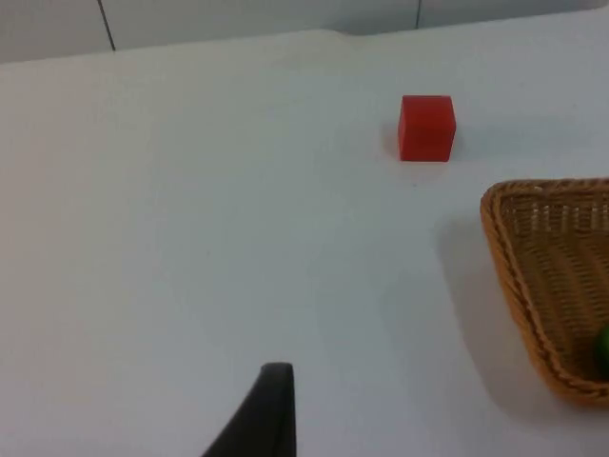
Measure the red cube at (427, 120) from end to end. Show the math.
Physical size ≈ 6.5 cm
Edges: (427, 96), (427, 161)
Apparent size = 161 - 96 = 65 px
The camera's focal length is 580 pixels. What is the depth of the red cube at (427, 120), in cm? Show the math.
Depth = focal length * physical size / apparent size = 580 * 6.5 / 65 = 58.0 cm
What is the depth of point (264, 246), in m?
0.530
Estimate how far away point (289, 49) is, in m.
0.748
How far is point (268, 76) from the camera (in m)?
0.708
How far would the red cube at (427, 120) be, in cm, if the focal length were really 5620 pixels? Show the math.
Depth = focal length * physical size / apparent size = 5620 * 6.5 / 65 = 562.0 cm
